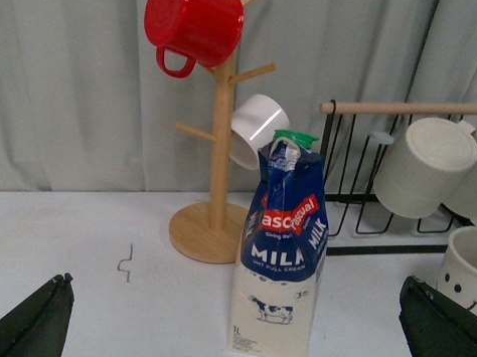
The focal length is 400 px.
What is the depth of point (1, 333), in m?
0.08
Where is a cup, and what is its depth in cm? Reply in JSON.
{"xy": [193, 19], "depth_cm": 34.9}
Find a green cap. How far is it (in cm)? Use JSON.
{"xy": [305, 140], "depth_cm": 30.2}
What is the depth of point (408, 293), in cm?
9.7
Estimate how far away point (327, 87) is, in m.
0.53
